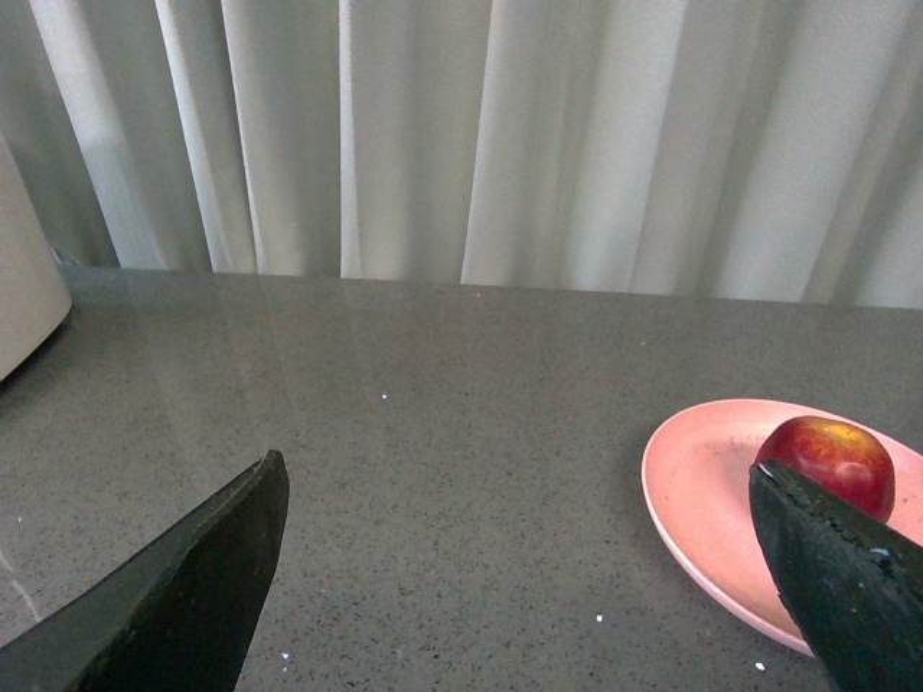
I need the approach-axis distance from the fingertips to the apple at (834,453). A rough figure will do.
=> Estimated 199 millimeters.
Relative to the gripper, how far over to the left or right is the apple at (834,453)? A rough figure will do.
=> For the apple at (834,453): 224 millimeters to the right.
